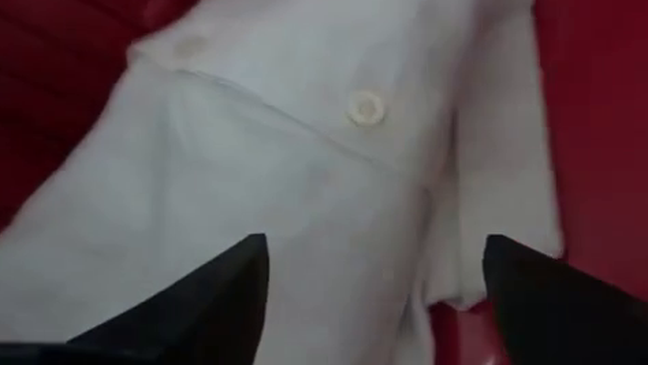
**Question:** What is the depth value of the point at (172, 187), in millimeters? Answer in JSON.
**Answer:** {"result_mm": 198}

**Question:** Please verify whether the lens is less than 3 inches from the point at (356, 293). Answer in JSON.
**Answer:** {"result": false}

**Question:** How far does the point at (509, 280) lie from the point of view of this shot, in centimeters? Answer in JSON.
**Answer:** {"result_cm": 9.3}

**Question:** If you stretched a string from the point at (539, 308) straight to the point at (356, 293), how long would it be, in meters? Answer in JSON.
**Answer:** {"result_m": 0.105}

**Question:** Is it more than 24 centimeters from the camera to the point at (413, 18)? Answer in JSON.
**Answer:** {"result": false}

